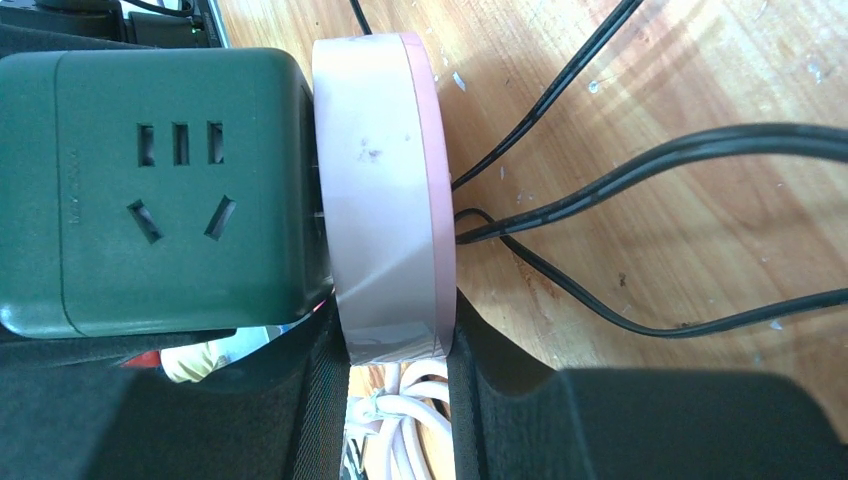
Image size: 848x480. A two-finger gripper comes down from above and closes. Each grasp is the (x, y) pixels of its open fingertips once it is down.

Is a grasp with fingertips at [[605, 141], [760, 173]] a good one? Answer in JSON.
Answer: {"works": false, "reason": "slips"}

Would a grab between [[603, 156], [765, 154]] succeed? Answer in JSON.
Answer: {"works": false, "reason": "slips"}

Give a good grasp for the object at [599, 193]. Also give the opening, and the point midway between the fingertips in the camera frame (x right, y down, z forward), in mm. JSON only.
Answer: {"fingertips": [[527, 137], [601, 289]], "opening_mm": 50, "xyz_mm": [41, -8, 125]}

